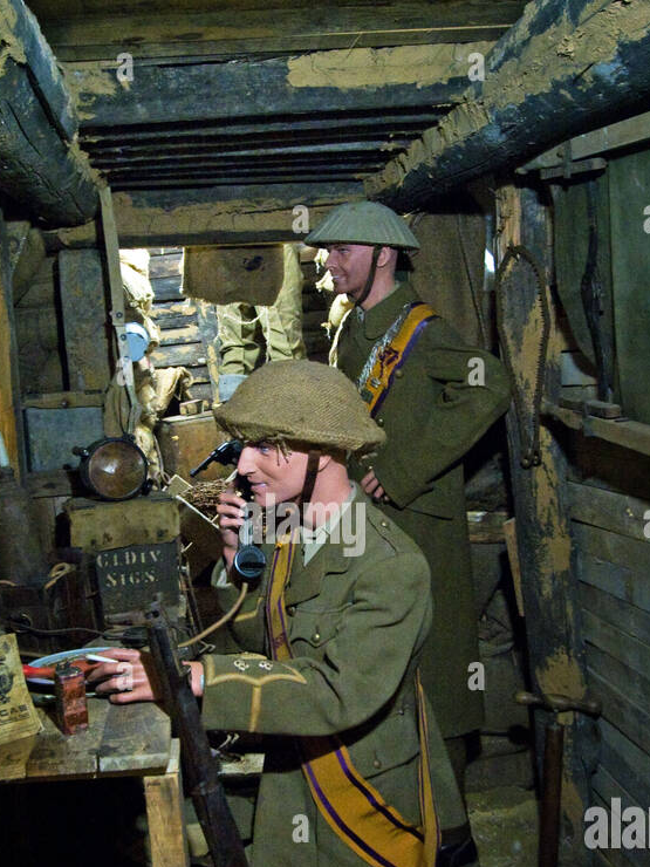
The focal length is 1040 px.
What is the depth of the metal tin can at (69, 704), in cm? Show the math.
Opposite edges: (68, 663), (74, 735)
Real size ≈ 20.7 cm
Size in pixels = √((74 − 68)² + (735 − 663)²) = 72 px
Distance = focal length × real size ÷ size in pixels = 1040 × 20.7 ÷ 72 = 299.0 cm
